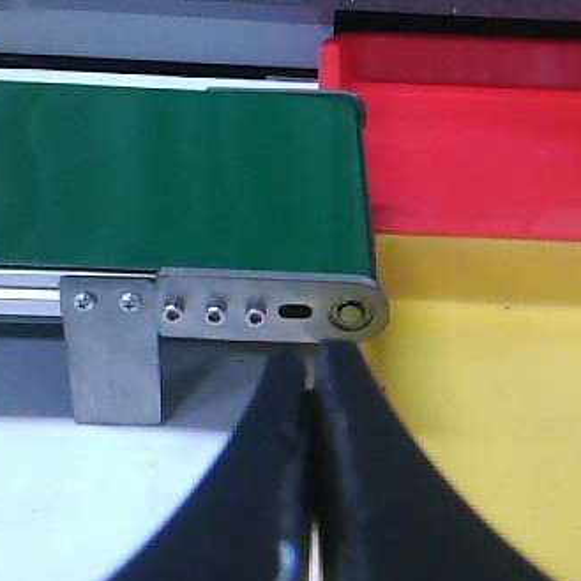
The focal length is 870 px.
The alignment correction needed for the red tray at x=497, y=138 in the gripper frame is 11.2cm to the right and 9.8cm down.
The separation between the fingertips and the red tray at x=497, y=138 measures 44.7cm.
